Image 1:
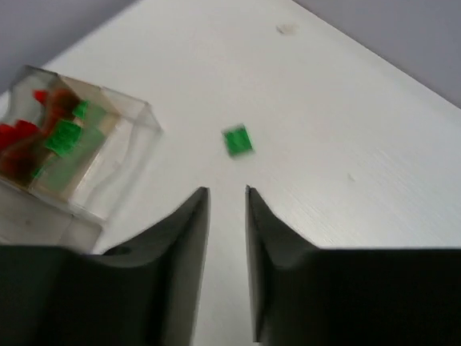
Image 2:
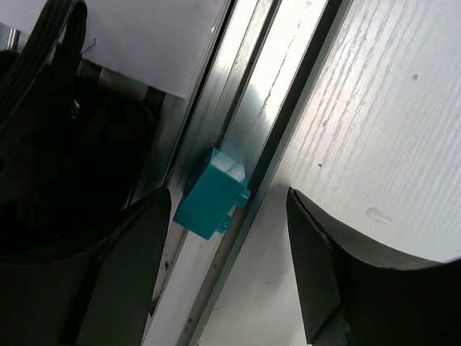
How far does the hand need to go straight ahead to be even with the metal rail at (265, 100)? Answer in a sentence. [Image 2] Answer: Projected onto the approach axis, the distance from the fingertips to the metal rail at (265, 100) comes to 29mm.
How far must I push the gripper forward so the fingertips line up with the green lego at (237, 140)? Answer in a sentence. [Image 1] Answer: The forward offset of the green lego at (237, 140) from the gripper's fingertips along the tool axis is 202mm.
